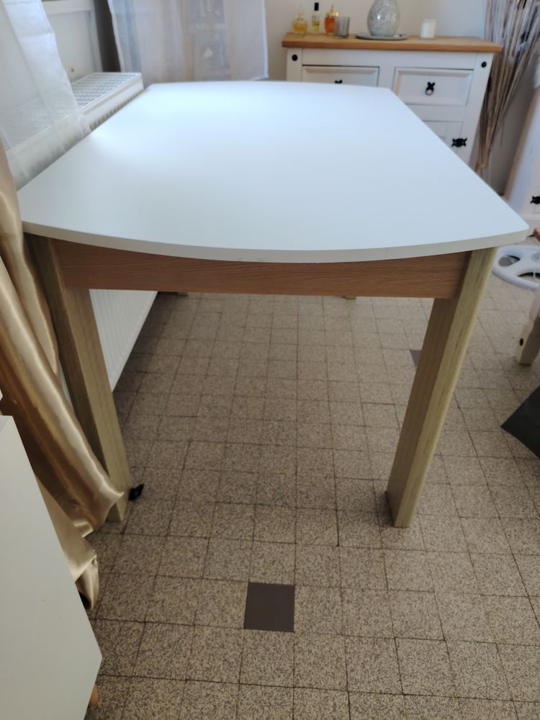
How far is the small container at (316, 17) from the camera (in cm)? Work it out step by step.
Endpoints: (316, 1), (315, 33)
Actual span: about 16.0 cm
Span in pixels = sqrt((316 - 315)^2 + (33 - 1)^2) = 32 px
Focal length: about 500 px
Distance from the camera = focal length * actual span / span in pixels = 500 * 16.0 / 32 = 250.0 cm
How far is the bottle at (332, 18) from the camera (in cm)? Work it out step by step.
Endpoints: (333, 6), (327, 34)
Actual span: about 14.1 cm
Span in pixels = sqrt((333 - 327)^2 + (34 - 6)^2) = 29 px
Distance from the camera = focal length * actual span / span in pixels = 500 * 14.1 / 29 = 243.1 cm
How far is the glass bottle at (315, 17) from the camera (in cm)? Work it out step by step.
Endpoints: (315, 1), (315, 33)
Actual span: about 15.8 cm
Span in pixels = 33 - 1 = 32 px
Distance from the camera = focal length * actual span / span in pixels = 500 * 15.8 / 32 = 246.9 cm
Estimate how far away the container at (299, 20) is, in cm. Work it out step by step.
Endpoints: (302, 8), (299, 34)
Actual span: about 12.6 cm
Span in pixels = sqrt((302 - 299)^2 + (34 - 8)^2) = 26 px
Distance from the camera = focal length * actual span / span in pixels = 500 * 12.6 / 26 = 242.3 cm
